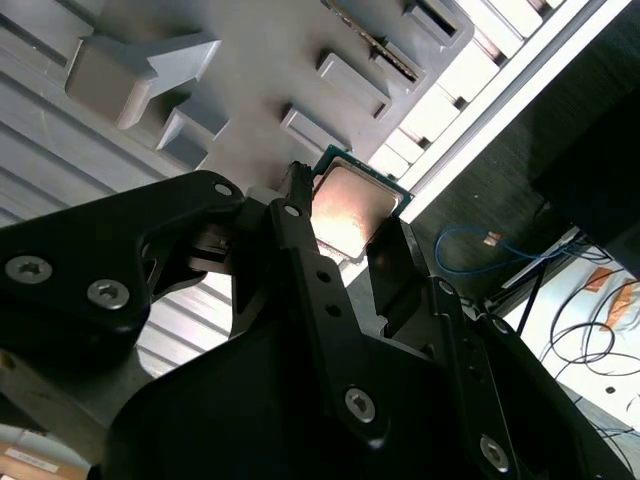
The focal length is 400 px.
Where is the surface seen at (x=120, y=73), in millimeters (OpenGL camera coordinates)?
(-81, 67, -161)

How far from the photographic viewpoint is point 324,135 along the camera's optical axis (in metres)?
0.30

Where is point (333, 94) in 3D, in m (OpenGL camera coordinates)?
(0.011, 0.107, -0.296)

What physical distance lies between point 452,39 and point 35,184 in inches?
14.13

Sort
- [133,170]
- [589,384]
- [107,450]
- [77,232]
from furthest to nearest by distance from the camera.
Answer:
[589,384], [133,170], [77,232], [107,450]

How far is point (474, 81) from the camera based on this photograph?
0.30 metres

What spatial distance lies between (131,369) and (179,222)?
36 millimetres

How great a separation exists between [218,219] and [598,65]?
4.304ft

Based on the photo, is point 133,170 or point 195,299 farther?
point 195,299

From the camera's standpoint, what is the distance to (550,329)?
1.33 meters

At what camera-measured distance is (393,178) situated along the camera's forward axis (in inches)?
13.34

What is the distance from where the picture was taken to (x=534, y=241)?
1343 mm

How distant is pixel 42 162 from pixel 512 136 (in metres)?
1.18

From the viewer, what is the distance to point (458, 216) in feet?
4.29

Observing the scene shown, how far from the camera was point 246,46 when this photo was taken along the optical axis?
0.28 meters

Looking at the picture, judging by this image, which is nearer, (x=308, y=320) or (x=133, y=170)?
(x=308, y=320)

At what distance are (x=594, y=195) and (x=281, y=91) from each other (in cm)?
100.1

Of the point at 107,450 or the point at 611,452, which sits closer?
the point at 107,450

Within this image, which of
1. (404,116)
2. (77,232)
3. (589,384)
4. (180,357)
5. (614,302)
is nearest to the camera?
(77,232)

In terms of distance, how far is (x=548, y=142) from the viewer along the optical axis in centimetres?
116.4

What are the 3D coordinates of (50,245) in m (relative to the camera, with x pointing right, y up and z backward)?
(-0.048, -0.002, -0.070)

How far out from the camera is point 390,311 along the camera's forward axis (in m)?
0.13

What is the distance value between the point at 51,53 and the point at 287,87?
0.18 meters
